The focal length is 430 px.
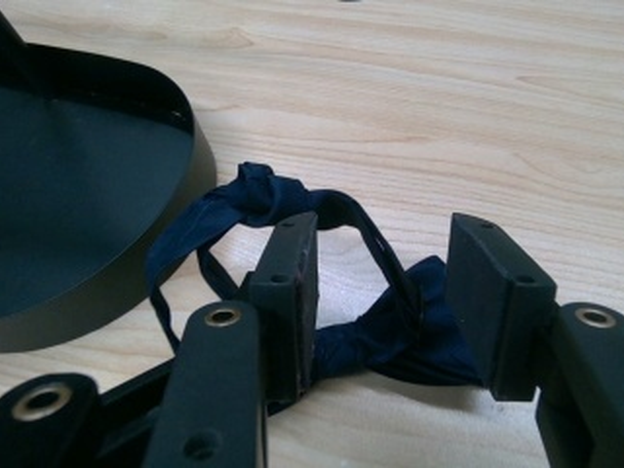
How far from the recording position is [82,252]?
0.675 feet

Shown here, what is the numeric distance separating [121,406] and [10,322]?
0.122m

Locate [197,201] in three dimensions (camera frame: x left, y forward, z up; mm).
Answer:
(33, 129, 10)

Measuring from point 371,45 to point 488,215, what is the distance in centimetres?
14.6

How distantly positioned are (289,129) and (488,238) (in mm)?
167

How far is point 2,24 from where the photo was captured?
0.788 feet

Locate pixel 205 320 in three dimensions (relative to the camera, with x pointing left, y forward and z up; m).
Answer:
(0.017, 0.072, -0.014)

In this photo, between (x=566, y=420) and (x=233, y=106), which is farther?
(x=233, y=106)

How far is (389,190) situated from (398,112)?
0.182 feet

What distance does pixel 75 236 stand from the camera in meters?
0.211

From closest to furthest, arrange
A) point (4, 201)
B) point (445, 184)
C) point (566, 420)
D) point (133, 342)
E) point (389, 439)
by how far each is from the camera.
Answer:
1. point (566, 420)
2. point (389, 439)
3. point (133, 342)
4. point (445, 184)
5. point (4, 201)

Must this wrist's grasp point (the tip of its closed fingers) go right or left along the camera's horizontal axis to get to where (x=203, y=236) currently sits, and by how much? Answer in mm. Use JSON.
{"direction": "left", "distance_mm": 48}

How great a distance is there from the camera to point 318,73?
26.0 cm

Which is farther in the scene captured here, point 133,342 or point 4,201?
point 4,201

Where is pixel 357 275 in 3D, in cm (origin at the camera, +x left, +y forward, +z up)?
(-2.0, 17.9, -1.8)

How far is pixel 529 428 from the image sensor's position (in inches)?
5.41

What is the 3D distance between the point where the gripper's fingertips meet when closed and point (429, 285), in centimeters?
5.5

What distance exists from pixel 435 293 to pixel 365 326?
30 mm

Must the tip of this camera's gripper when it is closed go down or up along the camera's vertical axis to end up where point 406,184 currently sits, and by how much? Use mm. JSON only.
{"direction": "up", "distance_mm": 31}

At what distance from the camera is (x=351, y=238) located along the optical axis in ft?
0.622

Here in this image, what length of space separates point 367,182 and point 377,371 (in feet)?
0.310

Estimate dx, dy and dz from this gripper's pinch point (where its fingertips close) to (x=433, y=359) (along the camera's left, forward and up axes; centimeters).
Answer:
(-2.3, 2.9, -3.6)

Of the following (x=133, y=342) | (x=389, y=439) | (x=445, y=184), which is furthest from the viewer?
(x=445, y=184)

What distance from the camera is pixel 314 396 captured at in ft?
0.506

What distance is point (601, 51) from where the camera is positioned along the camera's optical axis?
0.777 feet

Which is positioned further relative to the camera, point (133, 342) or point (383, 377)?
point (133, 342)

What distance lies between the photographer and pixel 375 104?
0.779 feet
